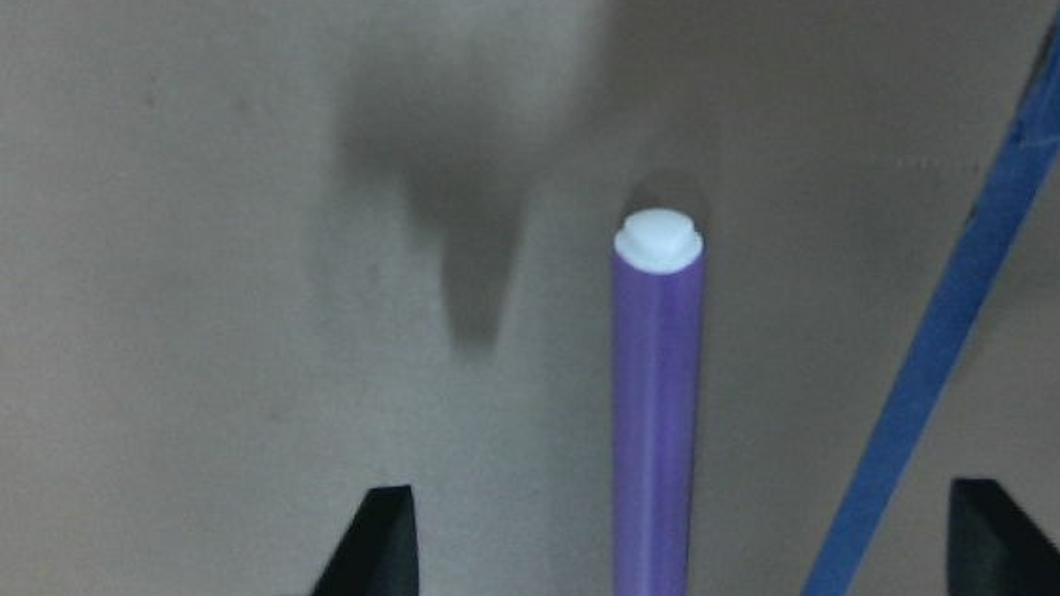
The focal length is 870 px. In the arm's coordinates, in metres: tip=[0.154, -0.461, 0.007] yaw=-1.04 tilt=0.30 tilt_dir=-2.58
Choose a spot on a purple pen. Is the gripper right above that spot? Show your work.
Purple pen: pixel (657, 430)
Where the gripper would land: (671, 456)
Gap right in the picture ≈ -0.003 m
Gap up in the picture ≈ 0.006 m
Picture right, in the arm's axes = (cos(yaw), sin(yaw)) = (cos(-1.04), sin(-1.04)) = (0.506, -0.862)
Picture up, in the arm's axes = (-sin(yaw), cos(yaw)) = (0.862, 0.506)
Move = gap right × picture right + gap up × picture up = -0.003 × (0.506, -0.862) + 0.006 × (0.862, 0.506) = (0.004, 0.006) m
Goal = tip + move = (0.154, -0.461) + (0.004, 0.006) = (0.158, -0.455) m
Distance to move = √(0.004² + 0.006²) = 0.007 m
Lined up (within 0.02 m)? 0.007 < 0.02, so yes
